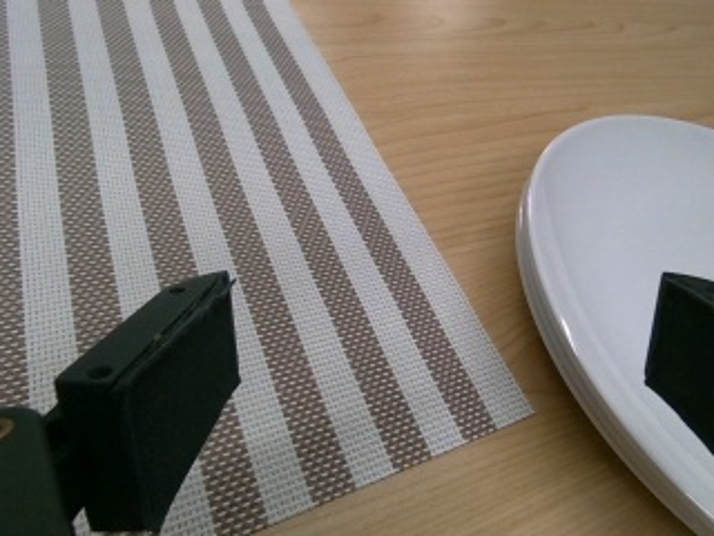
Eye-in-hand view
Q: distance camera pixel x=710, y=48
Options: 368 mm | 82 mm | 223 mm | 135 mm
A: 368 mm
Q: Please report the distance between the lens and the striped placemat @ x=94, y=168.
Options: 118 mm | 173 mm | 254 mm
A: 173 mm
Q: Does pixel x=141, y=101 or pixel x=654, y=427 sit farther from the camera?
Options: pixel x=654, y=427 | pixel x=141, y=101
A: pixel x=141, y=101
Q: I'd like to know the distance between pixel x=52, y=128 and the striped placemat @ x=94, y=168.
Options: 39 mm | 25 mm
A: 25 mm
